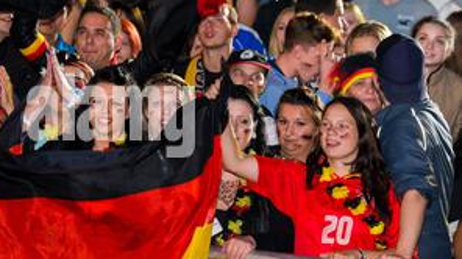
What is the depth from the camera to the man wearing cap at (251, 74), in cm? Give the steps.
Edges: (228, 60), (265, 83)
Physical size across the view: about 26.2 cm
Apparent size = sqrt((265 - 228)^2 + (83 - 60)^2) = 44 px
Focal length: about 1890 px
Depth = focal length * physical size / apparent size = 1890 * 26.2 / 44 = 1125.4 cm
